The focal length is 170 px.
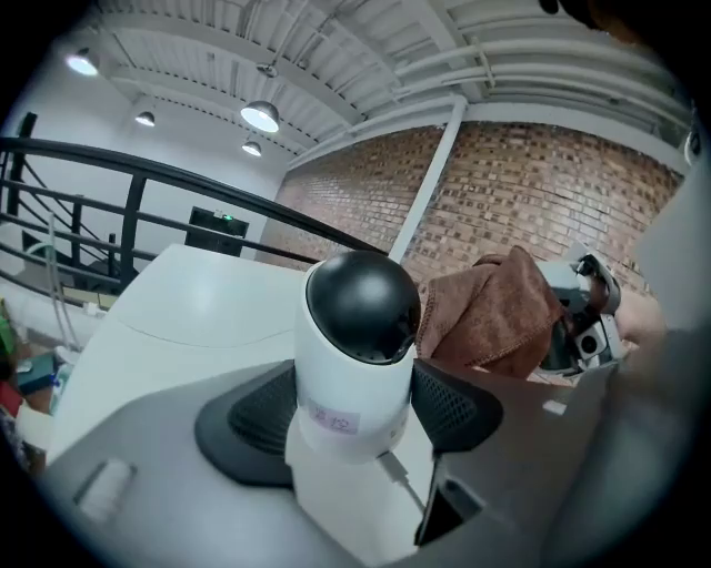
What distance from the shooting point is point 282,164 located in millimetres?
4490

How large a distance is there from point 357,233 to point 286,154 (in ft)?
16.111

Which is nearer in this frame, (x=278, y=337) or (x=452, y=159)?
(x=278, y=337)

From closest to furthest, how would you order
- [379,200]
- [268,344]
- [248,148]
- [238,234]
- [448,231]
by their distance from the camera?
[268,344], [448,231], [379,200], [248,148], [238,234]

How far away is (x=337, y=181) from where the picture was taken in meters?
2.222

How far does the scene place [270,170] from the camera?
437.0cm

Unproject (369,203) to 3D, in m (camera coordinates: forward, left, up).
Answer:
(1.654, -0.151, 0.801)

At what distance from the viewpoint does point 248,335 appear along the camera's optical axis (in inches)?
8.70

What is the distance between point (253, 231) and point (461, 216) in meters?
5.815

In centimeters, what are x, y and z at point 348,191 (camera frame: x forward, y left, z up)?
(196.9, 8.2, 112.3)

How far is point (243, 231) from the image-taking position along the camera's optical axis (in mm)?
4769

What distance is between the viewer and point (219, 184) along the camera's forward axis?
555 millimetres

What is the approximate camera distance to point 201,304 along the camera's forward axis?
224mm

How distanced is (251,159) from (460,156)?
547.6 centimetres

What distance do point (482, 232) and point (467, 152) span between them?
70.1 centimetres

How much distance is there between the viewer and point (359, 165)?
75.18 inches

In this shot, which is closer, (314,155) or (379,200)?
(379,200)
